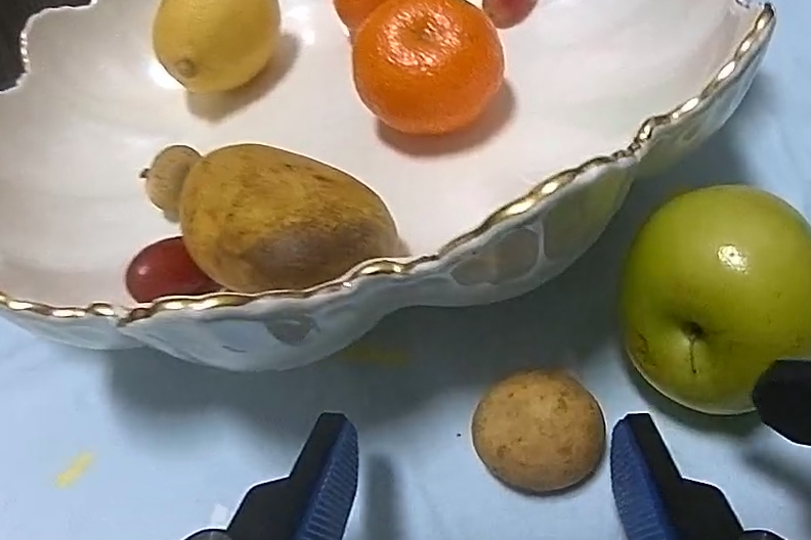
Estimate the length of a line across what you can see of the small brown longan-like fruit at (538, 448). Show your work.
Physical span ≈ 2.5 cm
Endpoints: (538, 370), (538, 492)
Span in pixels = 492 − 370 = 122 px
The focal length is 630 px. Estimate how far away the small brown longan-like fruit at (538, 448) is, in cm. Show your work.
Depth = focal length × physical span / span in pixels = 630 × 2.5 / 122 = 12.9 cm
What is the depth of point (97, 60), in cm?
22.7
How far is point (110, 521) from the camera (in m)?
0.14
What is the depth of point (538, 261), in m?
0.12
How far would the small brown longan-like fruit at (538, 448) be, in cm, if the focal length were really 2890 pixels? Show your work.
Depth = focal length × physical span / span in pixels = 2890 × 2.5 / 122 = 59.2 cm
